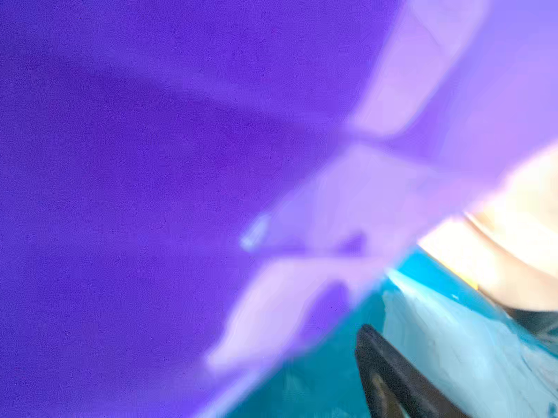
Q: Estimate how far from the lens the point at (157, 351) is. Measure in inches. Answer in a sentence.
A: The point at (157, 351) is at a depth of 3.0 inches.
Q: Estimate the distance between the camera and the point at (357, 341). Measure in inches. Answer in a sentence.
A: In this image, the depth of the point at (357, 341) is roughly 3.9 inches.
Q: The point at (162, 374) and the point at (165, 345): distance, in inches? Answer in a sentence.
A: The 3D distance between the point at (162, 374) and the point at (165, 345) comes to 0.4 inches.
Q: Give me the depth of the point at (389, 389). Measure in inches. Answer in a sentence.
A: Seen from the camera, the point at (389, 389) lies at a depth of 3.2 inches.
